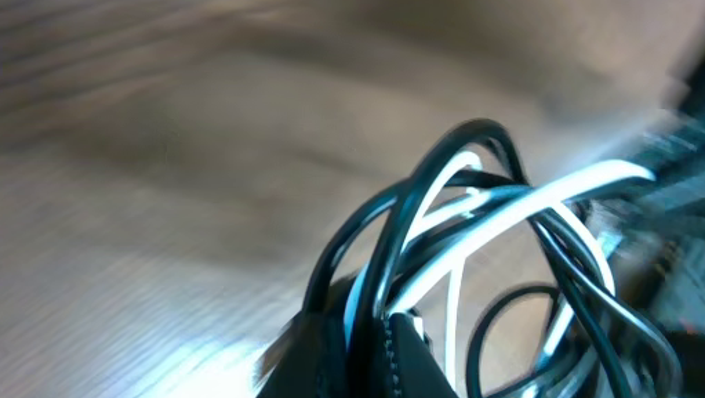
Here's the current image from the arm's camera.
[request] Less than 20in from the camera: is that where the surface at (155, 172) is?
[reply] yep
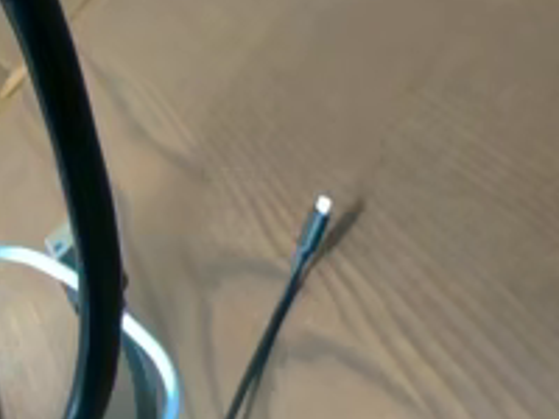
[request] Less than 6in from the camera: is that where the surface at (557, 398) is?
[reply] nope
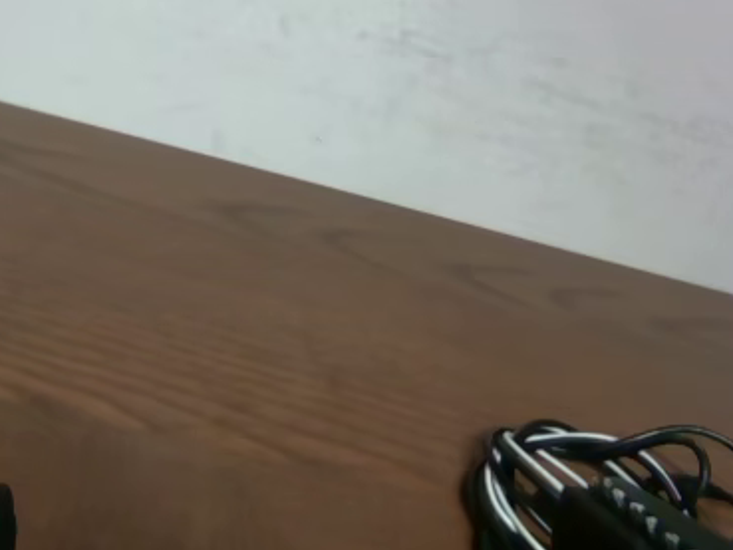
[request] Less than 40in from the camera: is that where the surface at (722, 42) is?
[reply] yep
